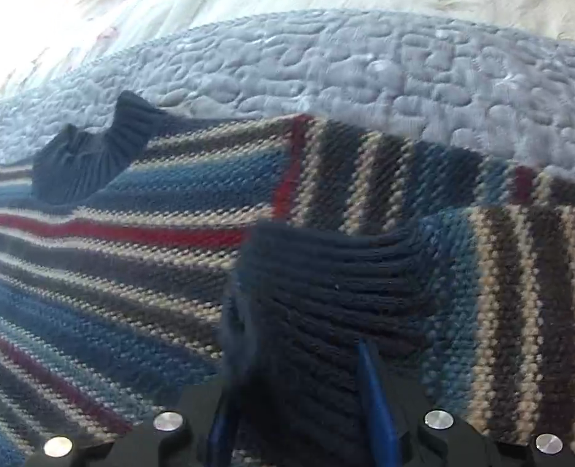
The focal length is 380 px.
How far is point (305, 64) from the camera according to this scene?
0.242 metres

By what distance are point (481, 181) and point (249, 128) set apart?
0.422 ft

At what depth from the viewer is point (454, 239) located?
13.5cm

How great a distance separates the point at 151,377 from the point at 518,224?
0.174m

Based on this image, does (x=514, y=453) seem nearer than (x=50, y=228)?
Yes

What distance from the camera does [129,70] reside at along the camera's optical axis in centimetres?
34.8

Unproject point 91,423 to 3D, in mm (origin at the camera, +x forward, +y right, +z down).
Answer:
(157, -102, 96)

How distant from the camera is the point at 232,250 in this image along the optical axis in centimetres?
17.6

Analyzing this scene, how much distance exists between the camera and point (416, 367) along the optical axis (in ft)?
0.392

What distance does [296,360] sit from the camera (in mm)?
123

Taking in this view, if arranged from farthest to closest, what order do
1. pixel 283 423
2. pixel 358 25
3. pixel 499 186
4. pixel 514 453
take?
1. pixel 358 25
2. pixel 499 186
3. pixel 283 423
4. pixel 514 453

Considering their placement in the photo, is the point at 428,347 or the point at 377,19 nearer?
the point at 428,347

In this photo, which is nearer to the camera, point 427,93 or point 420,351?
point 420,351

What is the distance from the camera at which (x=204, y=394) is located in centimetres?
9.0

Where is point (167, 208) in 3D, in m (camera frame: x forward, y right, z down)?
(0.209, -0.069, -0.015)

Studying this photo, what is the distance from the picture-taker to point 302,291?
13.6cm

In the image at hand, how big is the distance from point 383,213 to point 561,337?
9.3cm

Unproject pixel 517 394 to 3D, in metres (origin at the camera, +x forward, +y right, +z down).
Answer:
(0.102, 0.078, 0.054)

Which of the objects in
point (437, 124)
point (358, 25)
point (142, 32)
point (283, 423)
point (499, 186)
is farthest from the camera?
point (142, 32)

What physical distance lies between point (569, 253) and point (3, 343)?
0.329 meters

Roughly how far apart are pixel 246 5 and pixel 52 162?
24.5cm

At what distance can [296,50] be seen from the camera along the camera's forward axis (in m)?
0.252

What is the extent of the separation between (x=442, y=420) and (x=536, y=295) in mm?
76
